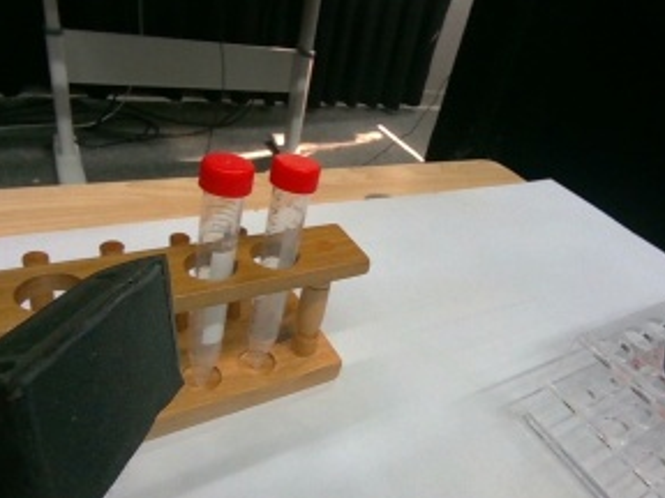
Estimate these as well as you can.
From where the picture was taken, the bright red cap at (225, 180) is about 19.2 cm away.
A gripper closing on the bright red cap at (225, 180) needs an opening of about 1.9 cm.
